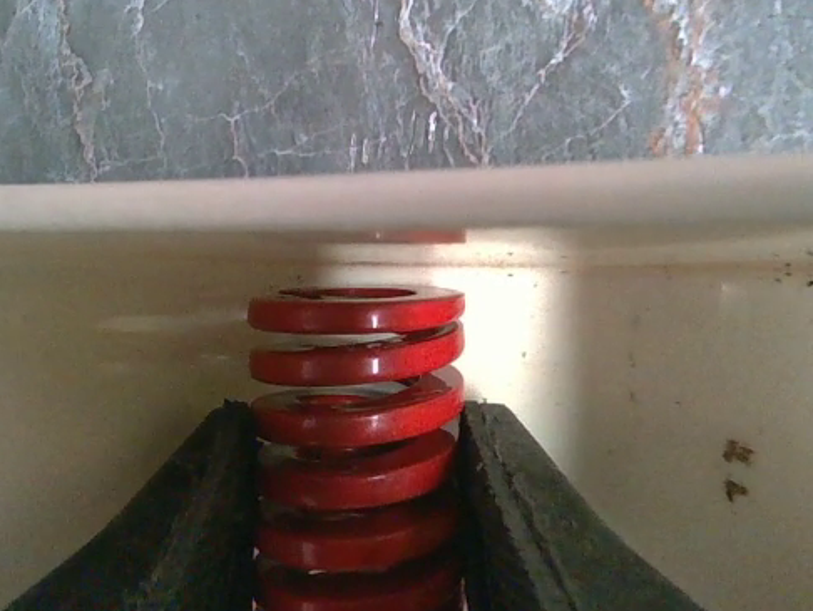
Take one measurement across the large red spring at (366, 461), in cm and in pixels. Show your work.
Physical size ≈ 2.4 cm
Endpoints: (263, 461), (450, 461)
Size in the image = 450 − 263 = 187 px
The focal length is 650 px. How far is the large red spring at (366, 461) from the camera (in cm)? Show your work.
Distance = focal length × physical size ÷ size in the image = 650 × 2.4 ÷ 187 = 8.3 cm
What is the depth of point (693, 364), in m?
0.091
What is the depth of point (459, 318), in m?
0.094
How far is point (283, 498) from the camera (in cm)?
8.1
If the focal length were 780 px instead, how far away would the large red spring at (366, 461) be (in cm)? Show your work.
Distance = focal length × physical size ÷ size in the image = 780 × 2.4 ÷ 187 = 10.0 cm
